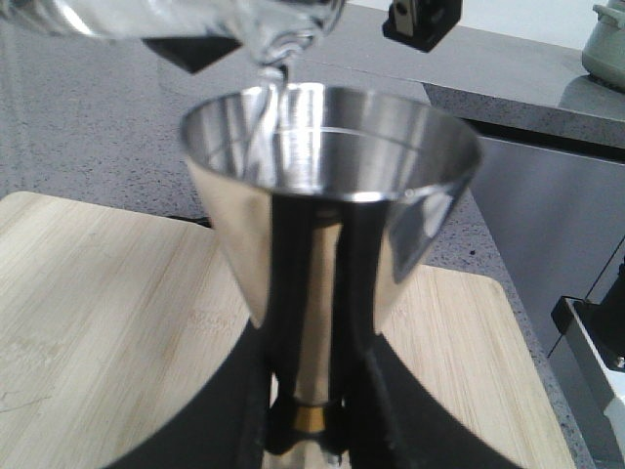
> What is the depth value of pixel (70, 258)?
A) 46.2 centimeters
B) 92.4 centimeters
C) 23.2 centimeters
C) 23.2 centimeters
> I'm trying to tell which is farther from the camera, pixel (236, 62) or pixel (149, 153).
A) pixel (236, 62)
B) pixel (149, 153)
A) pixel (236, 62)
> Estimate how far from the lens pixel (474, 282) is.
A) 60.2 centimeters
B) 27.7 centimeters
B) 27.7 centimeters
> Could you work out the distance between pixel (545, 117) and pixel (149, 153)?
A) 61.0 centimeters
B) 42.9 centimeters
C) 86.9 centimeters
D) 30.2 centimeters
A) 61.0 centimeters
